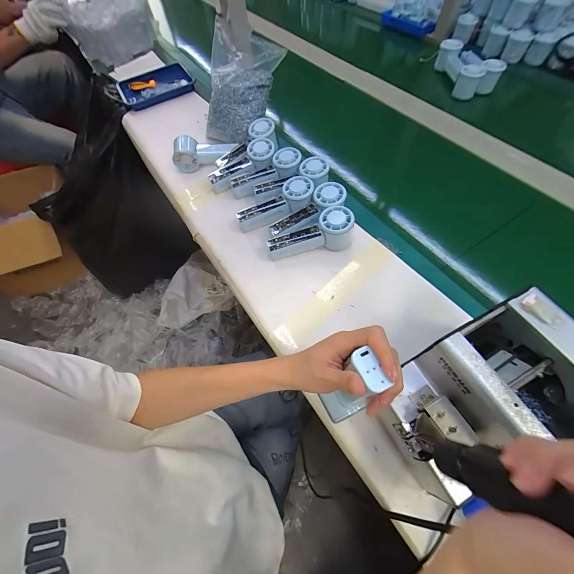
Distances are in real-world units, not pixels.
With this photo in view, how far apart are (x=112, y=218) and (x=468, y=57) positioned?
1.135m

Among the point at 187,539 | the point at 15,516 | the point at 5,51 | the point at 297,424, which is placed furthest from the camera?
the point at 5,51

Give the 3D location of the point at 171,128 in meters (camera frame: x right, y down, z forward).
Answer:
(-0.302, -0.416, 0.696)

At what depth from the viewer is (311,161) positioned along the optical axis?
0.491 metres

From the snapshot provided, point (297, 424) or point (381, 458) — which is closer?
point (381, 458)

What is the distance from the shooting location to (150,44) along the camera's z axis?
850 millimetres

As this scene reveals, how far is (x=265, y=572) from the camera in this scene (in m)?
0.382

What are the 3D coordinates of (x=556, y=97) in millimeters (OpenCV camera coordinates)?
(745, -525, 734)

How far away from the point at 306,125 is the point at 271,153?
0.673m

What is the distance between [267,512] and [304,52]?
1.178 metres

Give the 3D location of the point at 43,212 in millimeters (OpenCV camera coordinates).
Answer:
(-820, -250, 893)

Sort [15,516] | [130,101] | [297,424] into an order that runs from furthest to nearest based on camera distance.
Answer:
[130,101]
[297,424]
[15,516]

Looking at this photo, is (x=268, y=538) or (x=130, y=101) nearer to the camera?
(x=268, y=538)

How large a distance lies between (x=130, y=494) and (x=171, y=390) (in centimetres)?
10.3

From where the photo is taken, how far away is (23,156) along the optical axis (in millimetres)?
998

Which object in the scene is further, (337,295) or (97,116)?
(97,116)

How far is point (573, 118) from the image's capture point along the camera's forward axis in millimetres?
647

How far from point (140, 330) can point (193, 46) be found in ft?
7.559

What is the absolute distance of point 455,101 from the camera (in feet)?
2.208

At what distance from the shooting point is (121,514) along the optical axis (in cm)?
24.7

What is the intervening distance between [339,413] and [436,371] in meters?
0.119

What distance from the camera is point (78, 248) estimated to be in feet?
3.301

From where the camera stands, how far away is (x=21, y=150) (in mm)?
991
